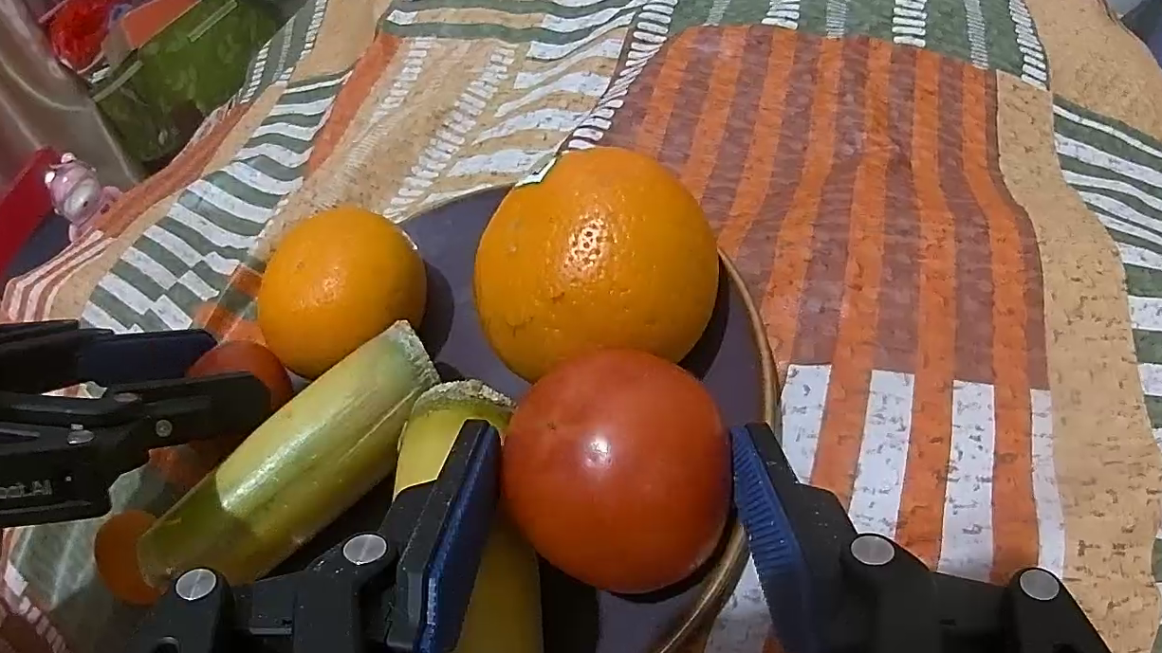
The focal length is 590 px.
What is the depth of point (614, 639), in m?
0.11
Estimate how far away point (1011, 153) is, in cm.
20.5
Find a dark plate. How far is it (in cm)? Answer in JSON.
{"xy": [613, 645], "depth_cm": 11.0}
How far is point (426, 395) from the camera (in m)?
0.15
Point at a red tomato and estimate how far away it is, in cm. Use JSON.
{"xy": [617, 462], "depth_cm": 9.8}
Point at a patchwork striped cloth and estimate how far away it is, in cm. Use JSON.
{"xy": [1034, 341], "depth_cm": 13.6}
